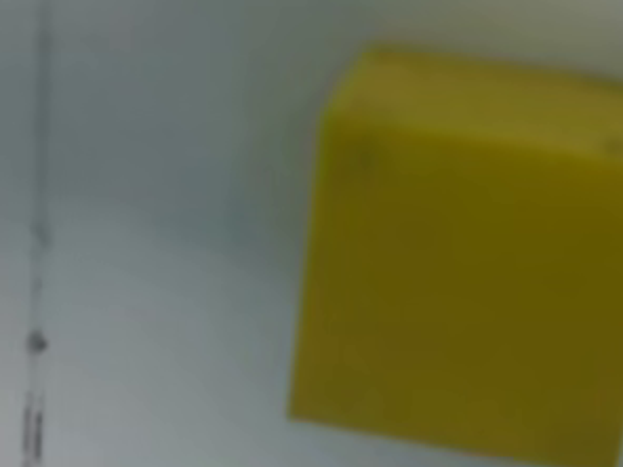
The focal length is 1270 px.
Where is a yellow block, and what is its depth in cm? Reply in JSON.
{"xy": [493, 200], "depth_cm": 15.2}
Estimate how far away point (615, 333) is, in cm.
15.2
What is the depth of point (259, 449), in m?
0.209
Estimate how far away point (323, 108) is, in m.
0.188
